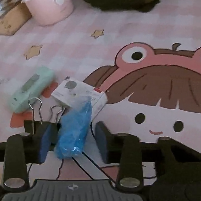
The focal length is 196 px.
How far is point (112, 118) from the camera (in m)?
0.183
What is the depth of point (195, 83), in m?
0.168
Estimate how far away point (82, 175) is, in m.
0.156
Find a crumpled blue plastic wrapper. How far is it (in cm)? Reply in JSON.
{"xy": [74, 133], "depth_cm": 16.0}
